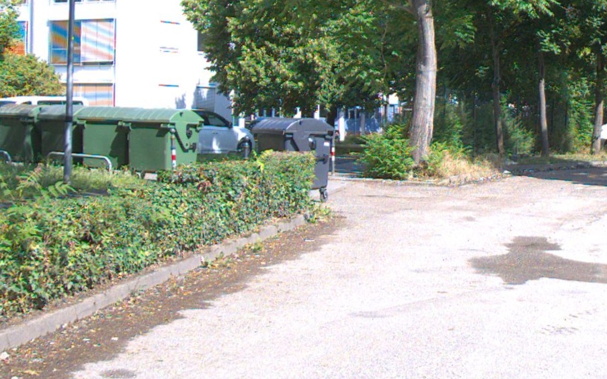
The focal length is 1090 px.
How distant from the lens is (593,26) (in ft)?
110

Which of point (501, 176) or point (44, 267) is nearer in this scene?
point (44, 267)

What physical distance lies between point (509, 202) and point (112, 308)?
1439cm

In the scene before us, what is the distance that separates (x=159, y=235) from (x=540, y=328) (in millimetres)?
3582

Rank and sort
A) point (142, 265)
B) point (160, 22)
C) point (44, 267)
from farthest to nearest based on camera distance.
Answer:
point (160, 22) → point (142, 265) → point (44, 267)

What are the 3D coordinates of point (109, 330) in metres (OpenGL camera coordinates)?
(-1.39, -0.97, -8.17)

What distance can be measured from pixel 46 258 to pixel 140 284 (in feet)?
5.48

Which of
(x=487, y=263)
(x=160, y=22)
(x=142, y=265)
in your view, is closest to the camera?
(x=142, y=265)

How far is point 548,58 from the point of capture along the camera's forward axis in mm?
33538

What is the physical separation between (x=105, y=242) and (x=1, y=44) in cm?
3755

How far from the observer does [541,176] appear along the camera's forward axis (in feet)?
102

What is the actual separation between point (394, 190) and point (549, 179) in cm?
674

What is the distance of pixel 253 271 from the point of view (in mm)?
11459

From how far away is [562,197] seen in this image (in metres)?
23.7

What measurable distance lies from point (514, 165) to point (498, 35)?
16.8ft

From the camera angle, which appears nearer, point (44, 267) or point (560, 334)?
point (44, 267)

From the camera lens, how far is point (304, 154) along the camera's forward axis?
19.5 metres

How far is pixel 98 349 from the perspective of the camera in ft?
24.6

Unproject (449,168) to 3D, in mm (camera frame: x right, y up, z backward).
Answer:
(3486, 475, -25772)

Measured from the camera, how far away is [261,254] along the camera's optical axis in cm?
1258

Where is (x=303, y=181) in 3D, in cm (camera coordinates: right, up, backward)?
(1, 12, -1589)

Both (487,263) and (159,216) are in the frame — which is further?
(487,263)

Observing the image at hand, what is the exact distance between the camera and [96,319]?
8.34 m
